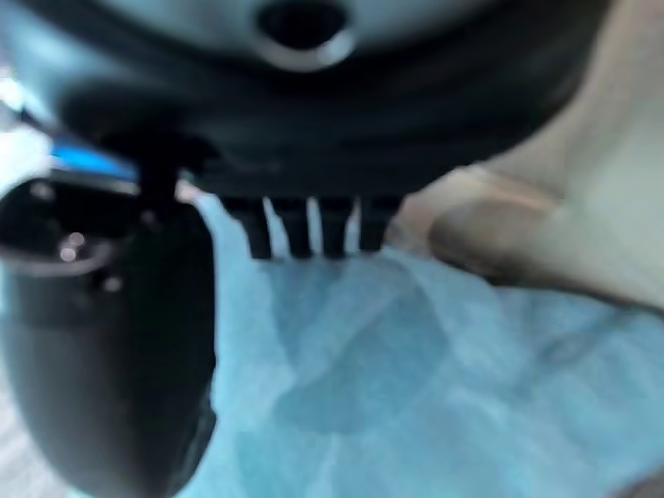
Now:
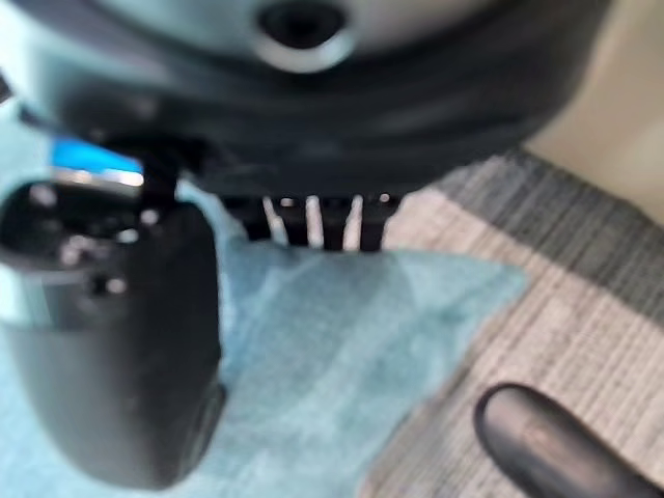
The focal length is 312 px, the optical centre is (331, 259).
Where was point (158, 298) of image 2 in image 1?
on the gripper
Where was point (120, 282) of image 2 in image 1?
on the gripper
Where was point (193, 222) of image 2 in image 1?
on the gripper
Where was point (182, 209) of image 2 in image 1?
on the gripper
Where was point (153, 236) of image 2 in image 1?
on the gripper
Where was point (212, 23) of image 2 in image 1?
on the gripper
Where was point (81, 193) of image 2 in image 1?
on the gripper
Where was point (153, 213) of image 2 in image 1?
on the gripper
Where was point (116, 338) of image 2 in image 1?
on the gripper
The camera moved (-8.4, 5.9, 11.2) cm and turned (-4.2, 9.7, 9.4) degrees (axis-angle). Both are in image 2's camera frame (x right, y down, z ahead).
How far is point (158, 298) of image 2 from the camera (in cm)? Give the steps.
Match in image 1: it moves with the camera, so can't triangulate
Depth ~ 6.7 cm
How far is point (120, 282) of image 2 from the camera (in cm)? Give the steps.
Match in image 1: it moves with the camera, so can't triangulate
Depth ~ 5.9 cm
